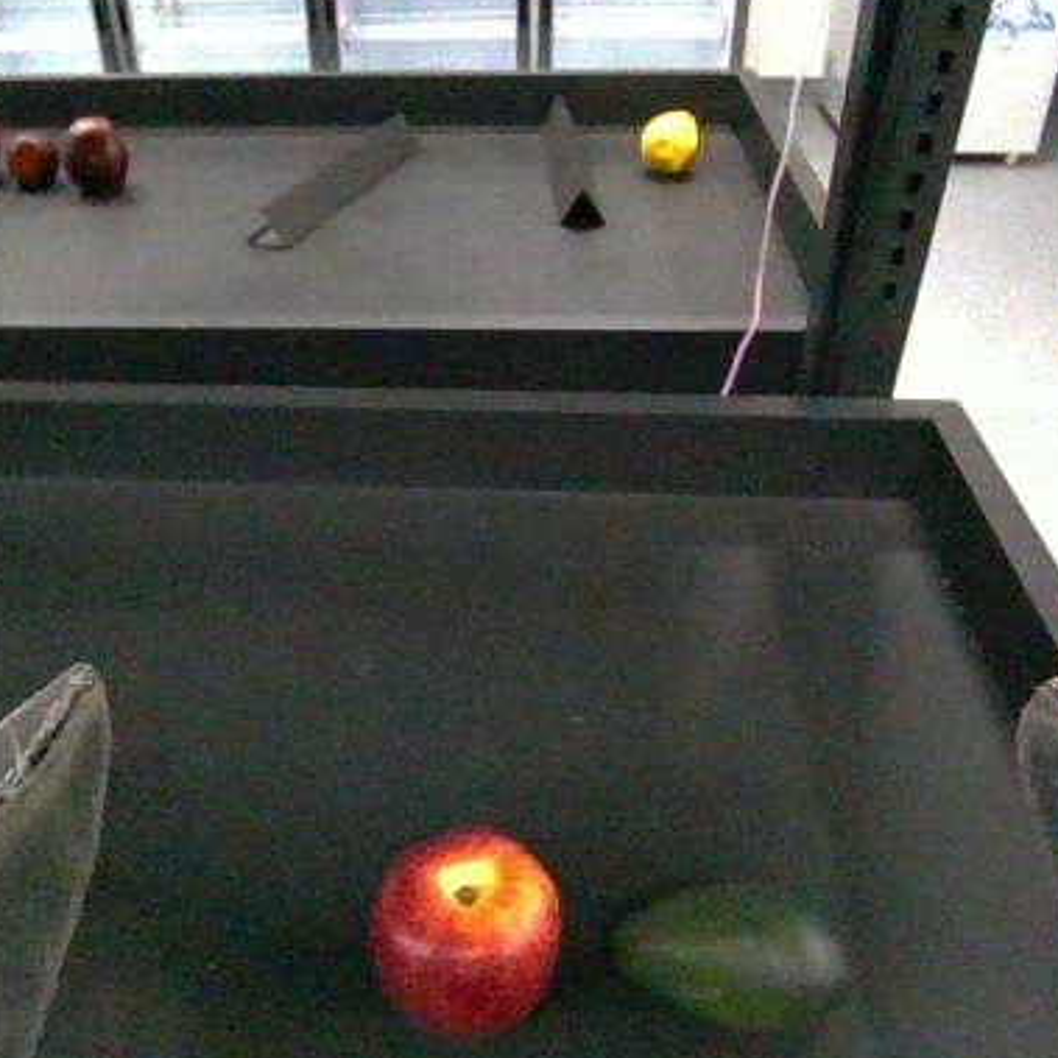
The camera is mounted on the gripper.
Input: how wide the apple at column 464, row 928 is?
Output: 8.2 centimetres
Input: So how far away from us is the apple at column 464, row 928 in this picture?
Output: 44.8 centimetres
